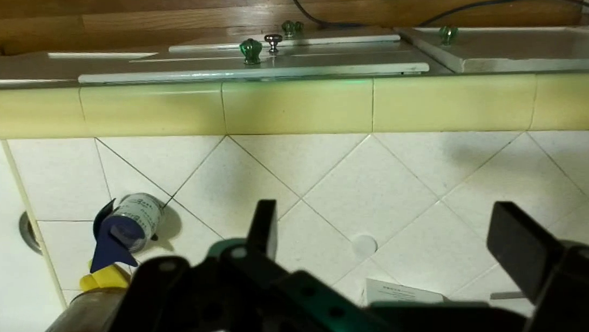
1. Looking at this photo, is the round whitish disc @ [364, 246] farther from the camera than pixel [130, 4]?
No
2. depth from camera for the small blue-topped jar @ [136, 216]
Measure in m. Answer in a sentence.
The depth at the small blue-topped jar @ [136, 216] is 0.439 m.
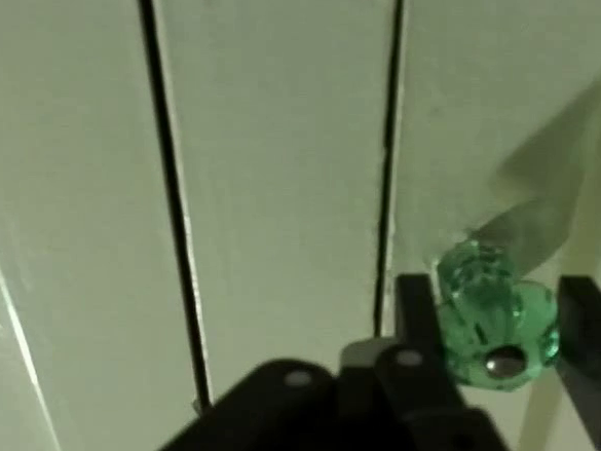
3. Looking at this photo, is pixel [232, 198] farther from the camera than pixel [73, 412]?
No
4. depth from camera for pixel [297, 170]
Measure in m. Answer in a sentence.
The depth at pixel [297, 170] is 0.168 m.
